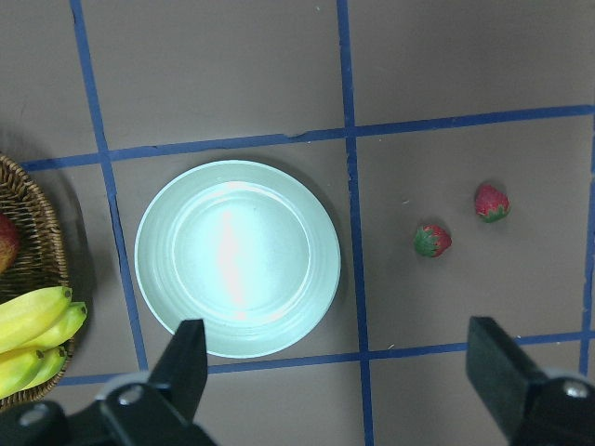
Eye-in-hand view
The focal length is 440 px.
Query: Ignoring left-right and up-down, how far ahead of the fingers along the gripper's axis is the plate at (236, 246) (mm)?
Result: Something like 270 mm.
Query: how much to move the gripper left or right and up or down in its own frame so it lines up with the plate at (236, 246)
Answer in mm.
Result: The sideways and vertical offset from the gripper's axis to the plate at (236, 246) is 86 mm left and 43 mm down.
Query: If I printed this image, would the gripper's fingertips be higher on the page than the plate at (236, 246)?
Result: No.
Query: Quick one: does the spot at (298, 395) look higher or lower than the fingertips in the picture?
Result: The spot at (298, 395) is lower in the picture.
